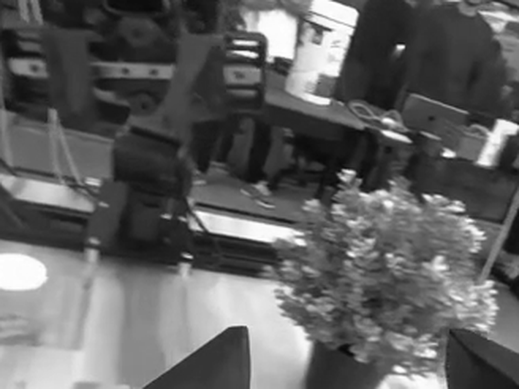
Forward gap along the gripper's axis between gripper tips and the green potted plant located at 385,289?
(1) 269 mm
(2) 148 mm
(1) 269 mm
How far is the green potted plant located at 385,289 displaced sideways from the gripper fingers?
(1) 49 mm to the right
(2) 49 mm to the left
(1) 49 mm to the right
